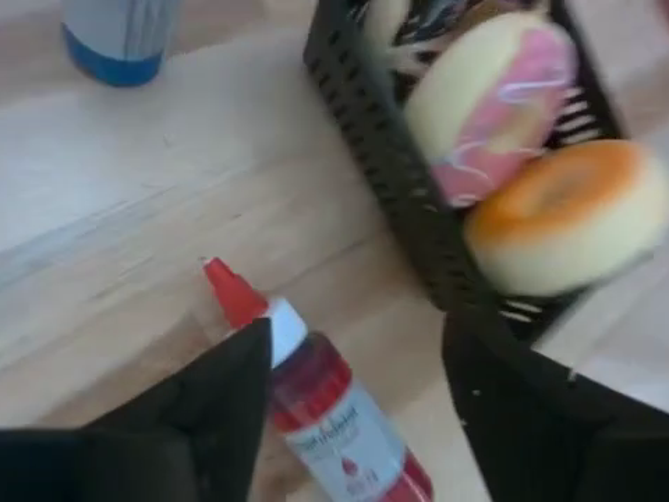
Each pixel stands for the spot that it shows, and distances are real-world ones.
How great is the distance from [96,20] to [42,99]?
42mm

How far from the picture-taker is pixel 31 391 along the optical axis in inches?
5.62

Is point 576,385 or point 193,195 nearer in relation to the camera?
point 576,385

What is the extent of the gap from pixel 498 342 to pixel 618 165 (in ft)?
0.40

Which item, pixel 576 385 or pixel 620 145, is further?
pixel 620 145

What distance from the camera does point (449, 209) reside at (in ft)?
0.52

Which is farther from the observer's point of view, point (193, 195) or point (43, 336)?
point (193, 195)

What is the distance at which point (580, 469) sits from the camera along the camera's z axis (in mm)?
60

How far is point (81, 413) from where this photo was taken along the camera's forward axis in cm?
14.9

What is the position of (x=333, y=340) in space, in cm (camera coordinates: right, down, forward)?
(0.0, 3.8, 19.3)

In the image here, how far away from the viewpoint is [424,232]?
181 mm

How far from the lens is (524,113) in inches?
6.98

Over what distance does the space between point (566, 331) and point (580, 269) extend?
0.12 meters

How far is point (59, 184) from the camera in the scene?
5.95 inches

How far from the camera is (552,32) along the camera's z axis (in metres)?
0.16

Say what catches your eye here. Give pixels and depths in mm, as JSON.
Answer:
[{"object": "pink-iced doughnut", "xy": [495, 84], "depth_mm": 152}]

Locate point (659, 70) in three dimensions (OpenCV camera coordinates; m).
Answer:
(0.230, -0.128, 0.324)

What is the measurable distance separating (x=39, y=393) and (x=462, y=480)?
18.6 cm
